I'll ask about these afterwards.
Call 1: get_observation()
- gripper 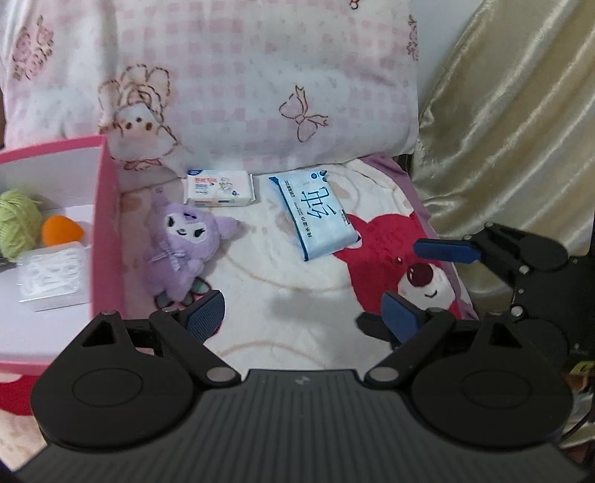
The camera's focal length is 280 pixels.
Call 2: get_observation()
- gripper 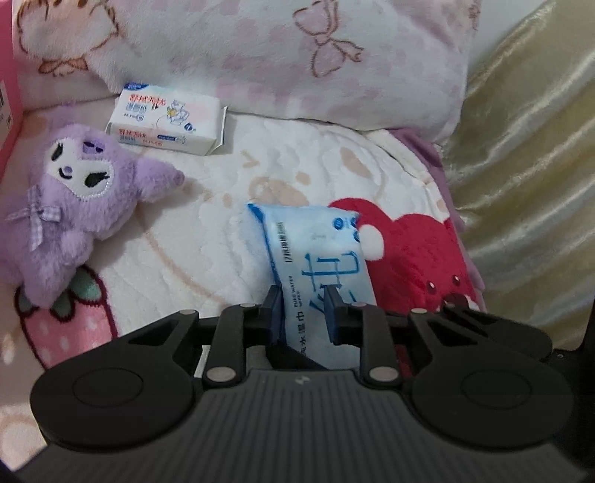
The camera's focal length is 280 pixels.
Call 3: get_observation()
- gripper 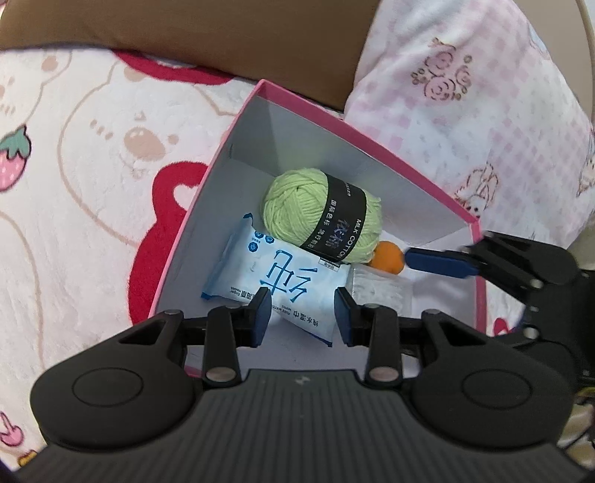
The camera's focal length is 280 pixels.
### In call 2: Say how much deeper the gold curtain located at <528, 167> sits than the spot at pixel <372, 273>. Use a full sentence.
Along the optical axis, the gold curtain located at <528, 167> lies beyond the spot at pixel <372, 273> by 253 millimetres.

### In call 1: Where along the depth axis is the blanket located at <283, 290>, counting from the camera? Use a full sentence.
The estimated depth of the blanket located at <283, 290> from the camera is 303 millimetres.

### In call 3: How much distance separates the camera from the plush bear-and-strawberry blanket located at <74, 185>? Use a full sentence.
Relative to the camera, the plush bear-and-strawberry blanket located at <74, 185> sits at a depth of 192 millimetres.

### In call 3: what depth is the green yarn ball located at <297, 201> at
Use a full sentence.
The distance between the lens and the green yarn ball located at <297, 201> is 225 millimetres.

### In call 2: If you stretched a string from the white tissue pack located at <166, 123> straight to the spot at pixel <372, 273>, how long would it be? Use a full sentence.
The real-world distance between the white tissue pack located at <166, 123> and the spot at pixel <372, 273> is approximately 186 millimetres.

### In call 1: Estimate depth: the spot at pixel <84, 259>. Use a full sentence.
In camera coordinates, the spot at pixel <84, 259> has a depth of 221 millimetres.

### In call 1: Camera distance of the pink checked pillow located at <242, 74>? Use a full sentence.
The camera depth at the pink checked pillow located at <242, 74> is 288 millimetres.

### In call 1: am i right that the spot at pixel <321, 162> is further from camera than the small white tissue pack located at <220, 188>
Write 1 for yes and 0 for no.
1

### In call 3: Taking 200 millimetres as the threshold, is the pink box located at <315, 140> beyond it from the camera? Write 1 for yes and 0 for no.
1

